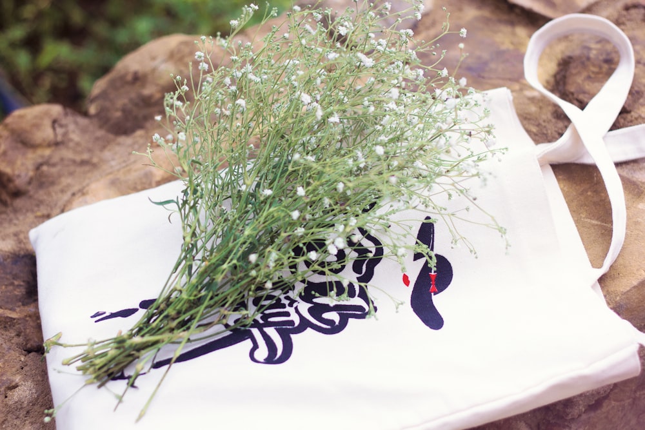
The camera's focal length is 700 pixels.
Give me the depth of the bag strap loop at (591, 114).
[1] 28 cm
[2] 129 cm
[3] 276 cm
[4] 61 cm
4
